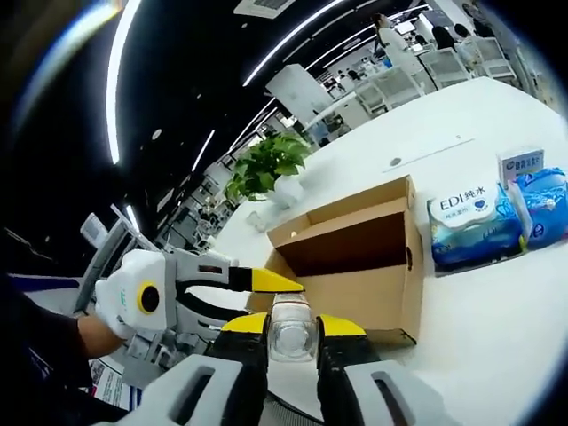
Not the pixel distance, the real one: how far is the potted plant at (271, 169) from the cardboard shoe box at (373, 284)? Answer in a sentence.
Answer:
In the real scene, the potted plant at (271, 169) and the cardboard shoe box at (373, 284) are separated by 55.0 cm, point to point.
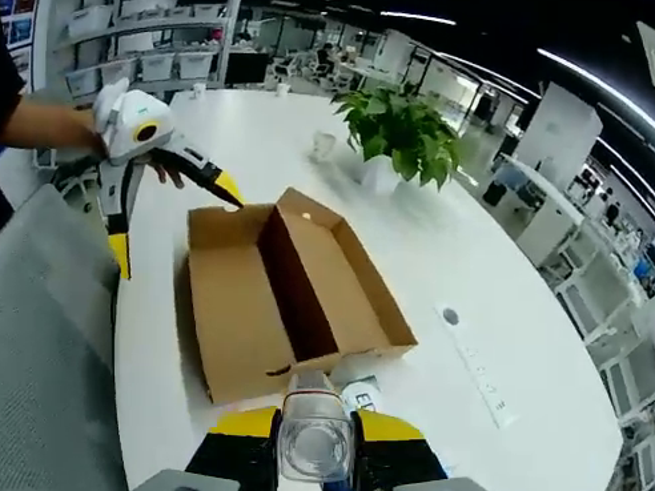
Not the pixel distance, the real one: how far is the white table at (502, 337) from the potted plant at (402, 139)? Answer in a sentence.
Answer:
In the real scene, the white table at (502, 337) and the potted plant at (402, 139) are separated by 53.0 cm, point to point.
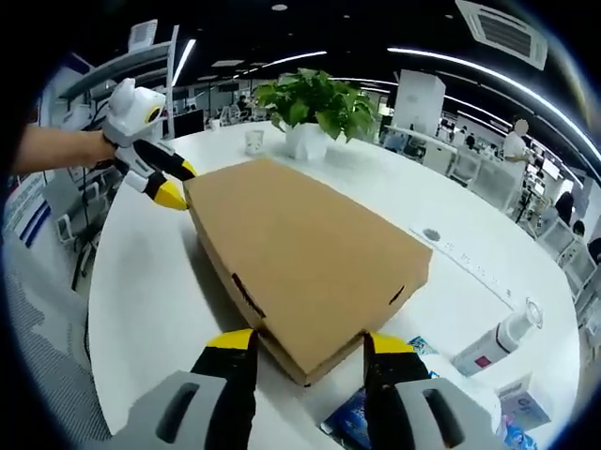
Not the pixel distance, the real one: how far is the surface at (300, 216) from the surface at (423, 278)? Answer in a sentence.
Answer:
In the real scene, the surface at (300, 216) and the surface at (423, 278) are separated by 12.5 cm, point to point.
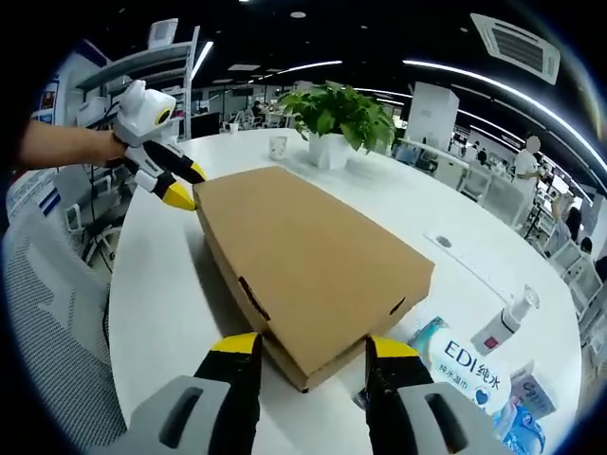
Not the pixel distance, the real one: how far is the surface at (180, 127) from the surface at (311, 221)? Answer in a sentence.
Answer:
In the real scene, the surface at (180, 127) and the surface at (311, 221) are separated by 243.1 cm, point to point.
